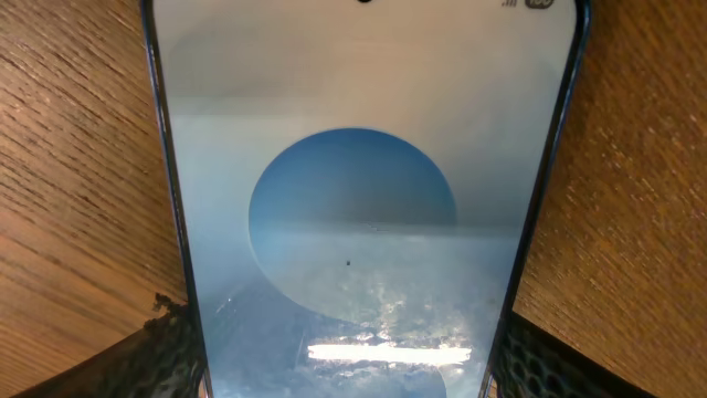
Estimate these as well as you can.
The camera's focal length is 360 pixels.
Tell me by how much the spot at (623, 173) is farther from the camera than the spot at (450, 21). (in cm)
2.2 centimeters
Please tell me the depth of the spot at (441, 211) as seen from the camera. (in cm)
7.5 centimeters
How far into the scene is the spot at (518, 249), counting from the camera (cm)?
7.9 centimeters
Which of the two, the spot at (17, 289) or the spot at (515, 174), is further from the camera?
The spot at (17, 289)
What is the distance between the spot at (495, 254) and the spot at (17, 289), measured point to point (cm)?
12.4 centimeters
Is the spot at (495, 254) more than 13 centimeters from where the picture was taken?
No
